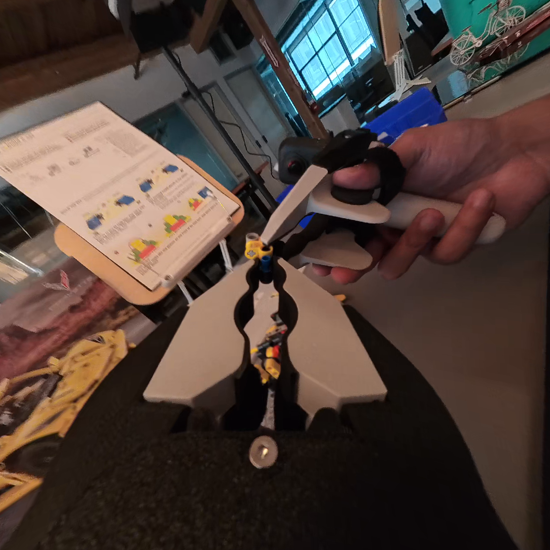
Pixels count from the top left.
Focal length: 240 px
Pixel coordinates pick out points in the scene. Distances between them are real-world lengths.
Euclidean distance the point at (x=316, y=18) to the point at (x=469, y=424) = 288.3 in.
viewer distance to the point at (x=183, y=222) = 21.1 in.
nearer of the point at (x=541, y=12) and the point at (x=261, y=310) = The point at (x=261, y=310).
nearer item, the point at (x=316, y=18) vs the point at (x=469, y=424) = The point at (x=469, y=424).
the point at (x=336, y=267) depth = 6.7 in.
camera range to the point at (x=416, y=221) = 6.7 in.
